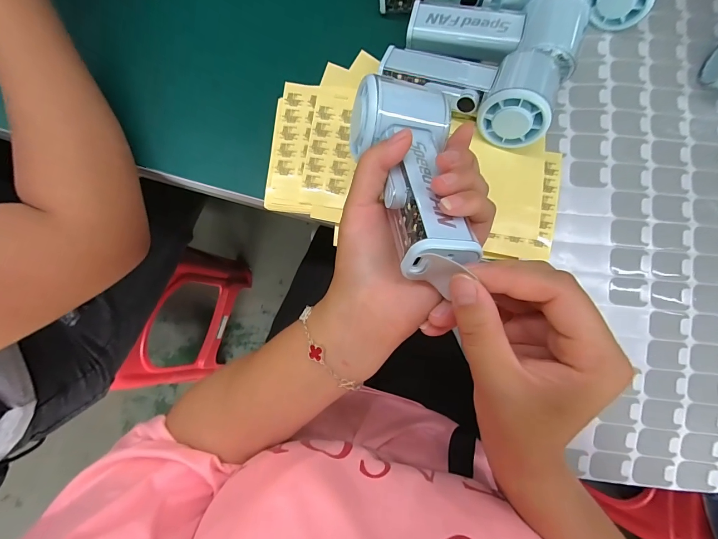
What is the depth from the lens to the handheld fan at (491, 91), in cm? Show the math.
Edge pixels: (379, 70), (562, 76)
Actual size parallel to the image plane ≈ 16.1 cm
Size in the image = √((562 − 379)² + (76 − 70)²) = 183 px
Focal length ≈ 340 px
Depth = focal length × actual size ÷ size in the image = 340 × 16.1 ÷ 183 = 29.9 cm
